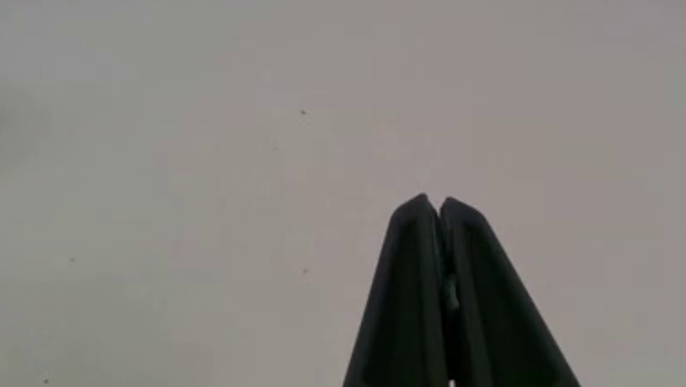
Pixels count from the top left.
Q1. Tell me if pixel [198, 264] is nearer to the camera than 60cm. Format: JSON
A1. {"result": true}

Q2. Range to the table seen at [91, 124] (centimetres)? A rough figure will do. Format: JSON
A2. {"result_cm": 45}

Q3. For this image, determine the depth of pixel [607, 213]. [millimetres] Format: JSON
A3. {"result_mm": 357}

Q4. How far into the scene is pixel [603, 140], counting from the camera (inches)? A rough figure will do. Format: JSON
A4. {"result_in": 16}

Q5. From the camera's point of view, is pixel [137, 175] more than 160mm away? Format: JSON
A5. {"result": true}

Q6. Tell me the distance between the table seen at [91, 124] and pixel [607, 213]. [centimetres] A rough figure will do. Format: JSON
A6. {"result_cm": 36}

